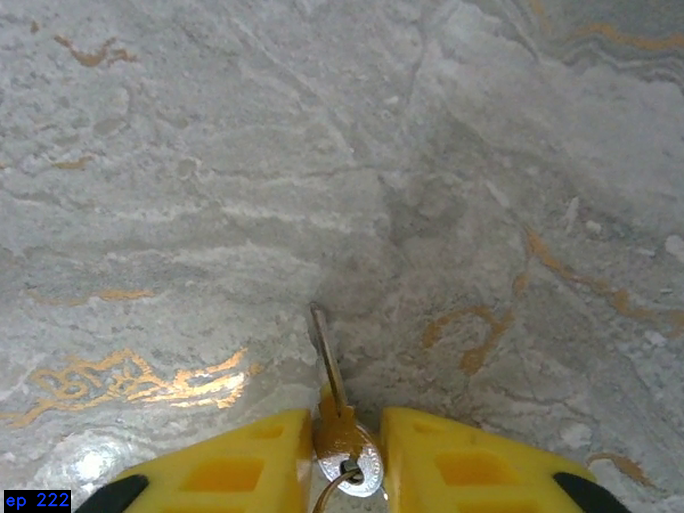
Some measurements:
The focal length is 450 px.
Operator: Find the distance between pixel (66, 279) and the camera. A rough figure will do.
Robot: 4 inches
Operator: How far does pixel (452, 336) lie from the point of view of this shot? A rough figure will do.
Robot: 3 inches
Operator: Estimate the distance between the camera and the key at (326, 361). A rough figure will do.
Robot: 4 inches
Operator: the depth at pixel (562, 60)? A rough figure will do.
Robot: 3 inches
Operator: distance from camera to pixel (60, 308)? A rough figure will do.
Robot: 4 inches
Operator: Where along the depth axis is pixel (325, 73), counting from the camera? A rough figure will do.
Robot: 3 inches
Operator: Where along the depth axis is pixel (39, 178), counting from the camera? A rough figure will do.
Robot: 4 inches
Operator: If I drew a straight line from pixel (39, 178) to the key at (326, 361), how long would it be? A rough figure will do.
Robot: 3 inches
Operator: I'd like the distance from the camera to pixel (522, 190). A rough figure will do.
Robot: 3 inches
